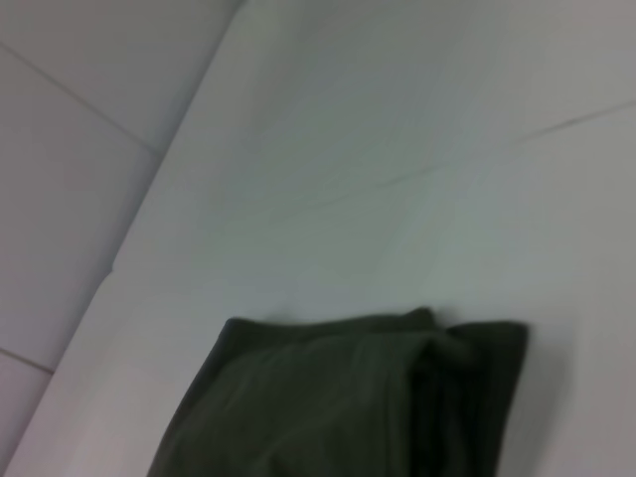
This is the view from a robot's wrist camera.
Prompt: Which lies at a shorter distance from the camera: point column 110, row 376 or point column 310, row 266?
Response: Point column 310, row 266.

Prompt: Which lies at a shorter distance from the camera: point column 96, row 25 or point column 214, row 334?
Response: Point column 214, row 334.

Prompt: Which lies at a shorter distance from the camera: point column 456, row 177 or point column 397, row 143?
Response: Point column 456, row 177.

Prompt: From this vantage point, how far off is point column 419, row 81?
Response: 53.8 centimeters.

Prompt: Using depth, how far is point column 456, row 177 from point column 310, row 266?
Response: 14.4 centimeters.

